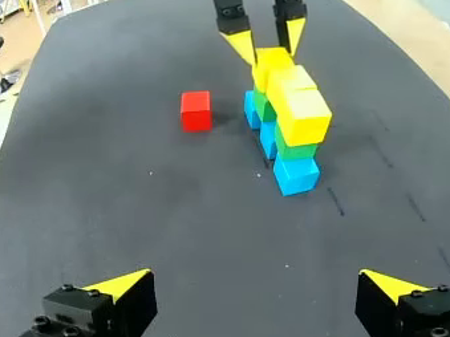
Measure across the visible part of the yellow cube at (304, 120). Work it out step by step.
Real size ≈ 4.0 cm
Edge pixels: (301, 91), (307, 144)
Size in pixels = √((307 − 301)² + (144 − 91)²) = 53 px
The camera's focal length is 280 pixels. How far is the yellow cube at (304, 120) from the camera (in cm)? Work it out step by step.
Distance from the camera = focal length × real size / size in pixels = 280 × 4.0 / 53 = 21.1 cm
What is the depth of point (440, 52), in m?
1.866
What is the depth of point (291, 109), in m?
0.195
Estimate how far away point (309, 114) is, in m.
0.192
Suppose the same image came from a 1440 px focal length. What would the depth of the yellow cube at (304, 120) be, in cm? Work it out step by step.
Distance from the camera = focal length × real size / size in pixels = 1440 × 4.0 / 53 = 108.7 cm
